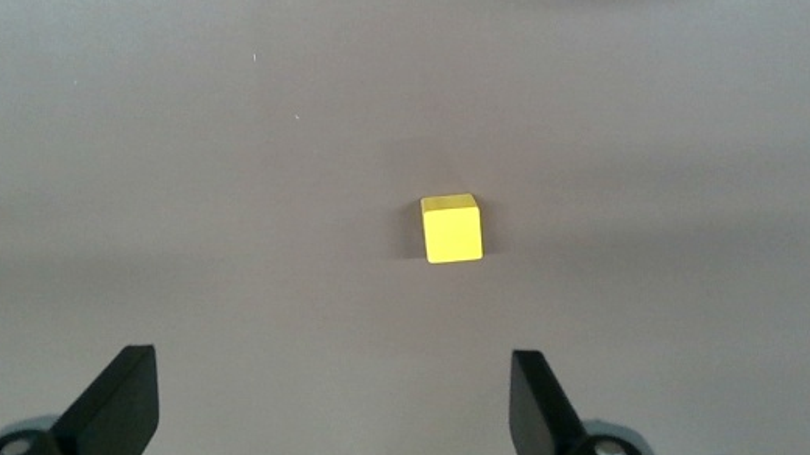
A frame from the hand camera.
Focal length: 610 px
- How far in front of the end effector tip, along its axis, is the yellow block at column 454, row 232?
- 37.0 cm.
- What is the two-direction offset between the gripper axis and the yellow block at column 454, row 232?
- 8.1 cm right, then 6.1 cm down.
